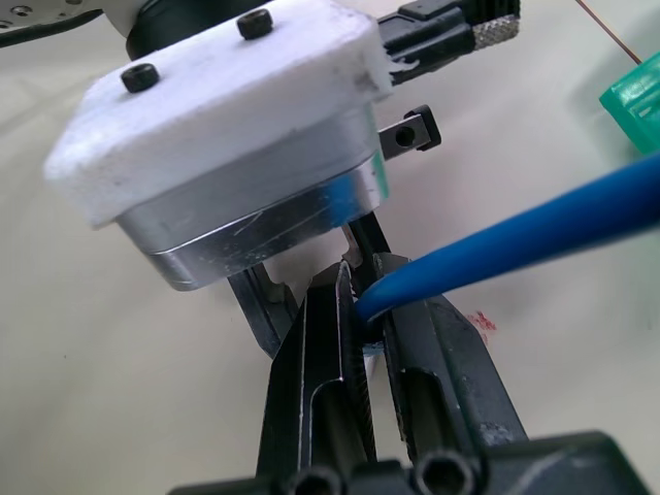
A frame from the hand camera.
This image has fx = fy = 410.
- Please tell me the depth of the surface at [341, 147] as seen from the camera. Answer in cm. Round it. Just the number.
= 6
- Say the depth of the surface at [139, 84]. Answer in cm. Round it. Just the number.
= 6
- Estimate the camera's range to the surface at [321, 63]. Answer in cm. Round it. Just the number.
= 5
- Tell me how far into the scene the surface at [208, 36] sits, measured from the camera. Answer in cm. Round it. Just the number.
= 7
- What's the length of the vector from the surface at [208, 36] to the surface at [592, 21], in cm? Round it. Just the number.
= 21
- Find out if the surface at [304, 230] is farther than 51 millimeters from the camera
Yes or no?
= yes
